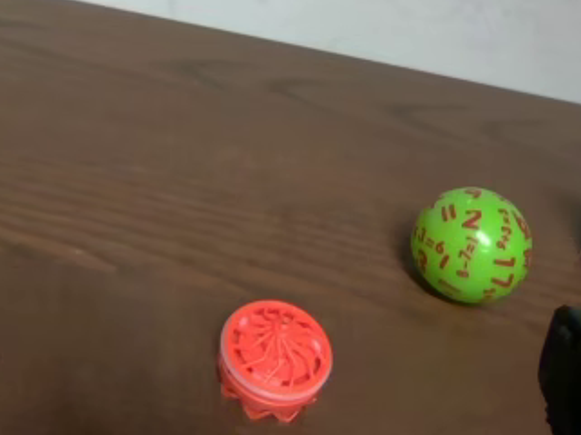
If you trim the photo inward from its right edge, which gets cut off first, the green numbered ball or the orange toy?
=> the green numbered ball
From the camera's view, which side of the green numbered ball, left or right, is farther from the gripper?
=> right
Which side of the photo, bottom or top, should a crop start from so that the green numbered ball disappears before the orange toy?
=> top
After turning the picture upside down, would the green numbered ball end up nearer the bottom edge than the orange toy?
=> yes
